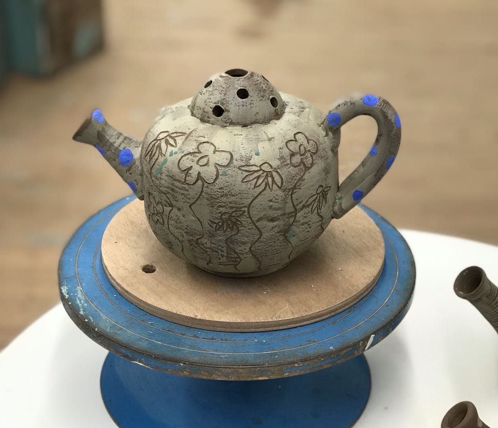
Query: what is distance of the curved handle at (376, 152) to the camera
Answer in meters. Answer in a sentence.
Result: The curved handle at (376, 152) sits 0.819 meters from the camera.
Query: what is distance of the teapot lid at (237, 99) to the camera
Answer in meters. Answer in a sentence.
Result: The teapot lid at (237, 99) sits 0.784 meters from the camera.
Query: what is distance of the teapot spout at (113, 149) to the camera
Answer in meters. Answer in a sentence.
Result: The teapot spout at (113, 149) sits 0.833 meters from the camera.
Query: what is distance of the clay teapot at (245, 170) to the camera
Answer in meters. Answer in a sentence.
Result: The clay teapot at (245, 170) sits 0.766 meters from the camera.
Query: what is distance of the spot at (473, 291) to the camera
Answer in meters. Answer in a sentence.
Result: The spot at (473, 291) sits 0.802 meters from the camera.
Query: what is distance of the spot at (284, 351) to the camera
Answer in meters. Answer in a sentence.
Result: The spot at (284, 351) sits 0.777 meters from the camera.
